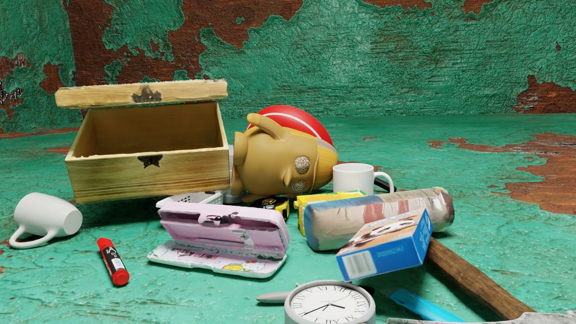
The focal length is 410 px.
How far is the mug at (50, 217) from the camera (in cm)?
70.6
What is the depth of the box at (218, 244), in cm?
58.9
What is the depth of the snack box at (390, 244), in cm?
49.4
